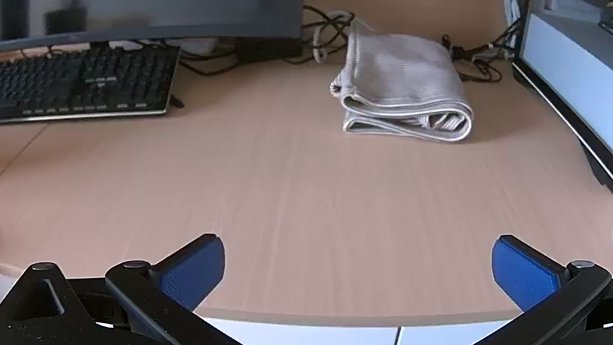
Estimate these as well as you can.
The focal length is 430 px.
Question: Is the grey ribbed garment at (403,86) slimmer than 0.082 m? Write 1 for yes and 0 for no.
Answer: 0

Question: Is it left or right that the grey ribbed garment at (403,86) needs to move in order to be horizontally centred in the image?
Answer: Left.

